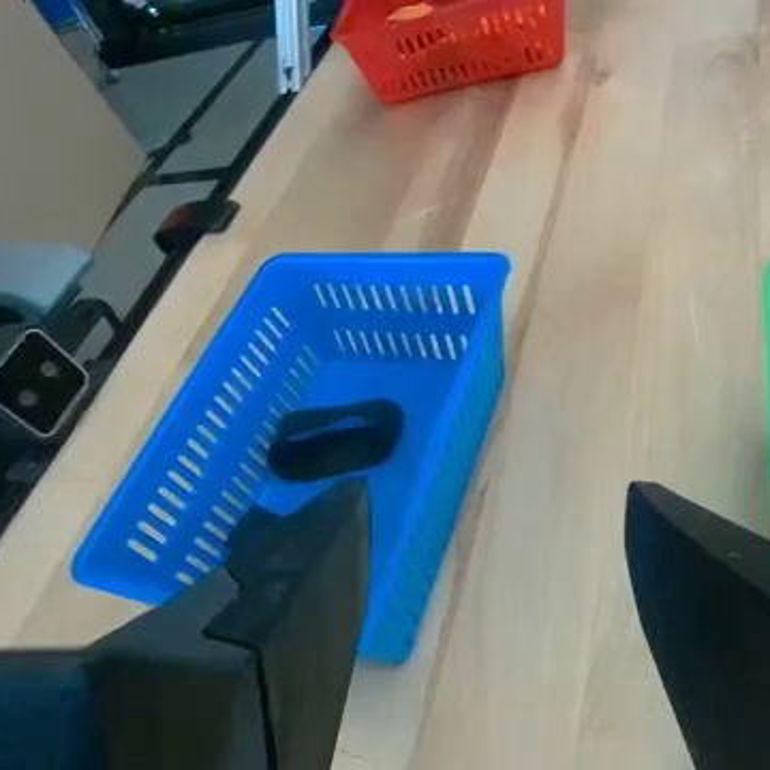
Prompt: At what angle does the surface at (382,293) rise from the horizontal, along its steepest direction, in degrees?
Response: around 80°

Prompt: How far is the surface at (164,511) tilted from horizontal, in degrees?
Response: around 81°

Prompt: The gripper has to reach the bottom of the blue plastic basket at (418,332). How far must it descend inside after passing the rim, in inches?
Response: around 2 in

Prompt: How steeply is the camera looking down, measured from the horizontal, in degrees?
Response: around 45°

